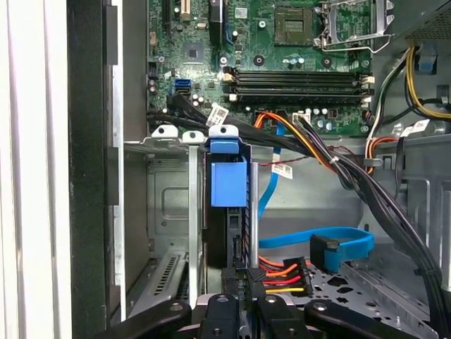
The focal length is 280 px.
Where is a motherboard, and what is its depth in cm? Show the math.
Location: (248, 56)
Edges: (148, 68), (370, 68)
Size in pixels = 370 - 148 = 222 px
Physical size ~ 24.4 cm
Depth = focal length * physical size / size in pixels = 280 * 24.4 / 222 = 30.8 cm
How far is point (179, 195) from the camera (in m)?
0.319
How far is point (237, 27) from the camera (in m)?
0.304
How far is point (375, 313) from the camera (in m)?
0.219
